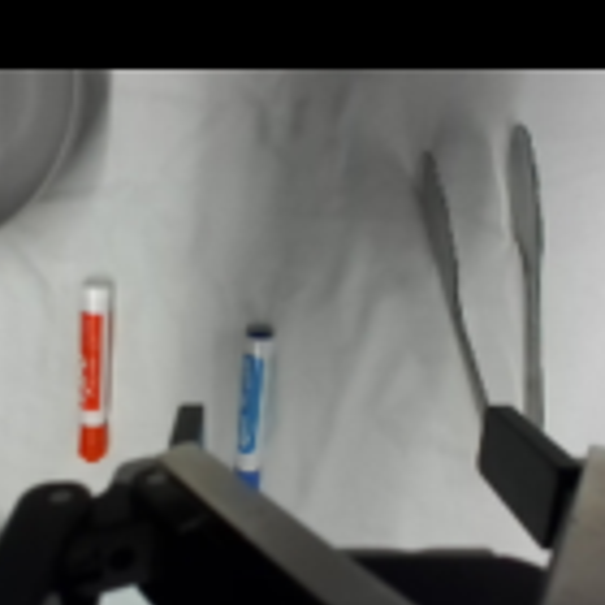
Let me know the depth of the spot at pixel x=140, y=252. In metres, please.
0.312 m

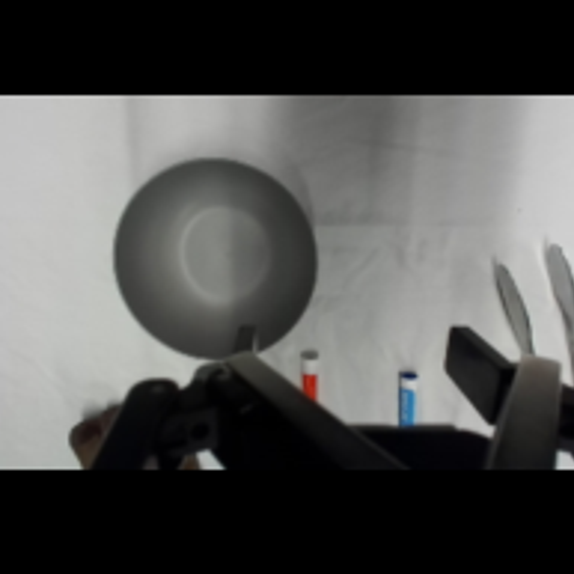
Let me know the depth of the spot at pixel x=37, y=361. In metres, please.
0.388 m

